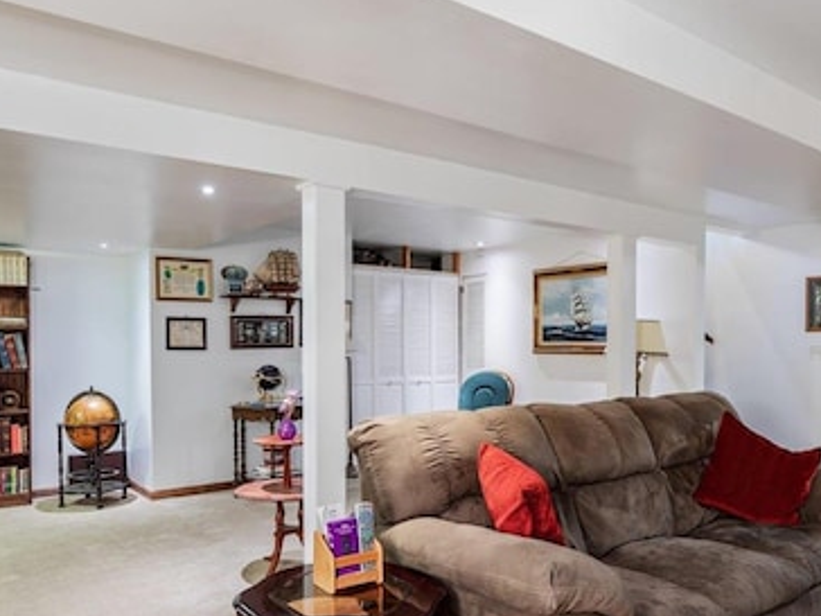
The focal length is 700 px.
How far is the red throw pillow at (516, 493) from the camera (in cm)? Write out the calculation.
Endpoints: (483, 443), (563, 544)
True size ~ 42.4 cm
Size in pixels = sqrt((563 - 483)**2 + (544 - 443)**2) = 129 px
Distance from the camera = focal length * true size / size in pixels = 700 * 42.4 / 129 = 230.1 cm
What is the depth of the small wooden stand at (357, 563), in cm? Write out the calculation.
Endpoints: (312, 562), (384, 563)
True size ~ 20.3 cm
Size in pixels = sqrt((384 - 312)**2 + (563 - 562)**2) = 72 px
Distance from the camera = focal length * true size / size in pixels = 700 * 20.3 / 72 = 197.4 cm
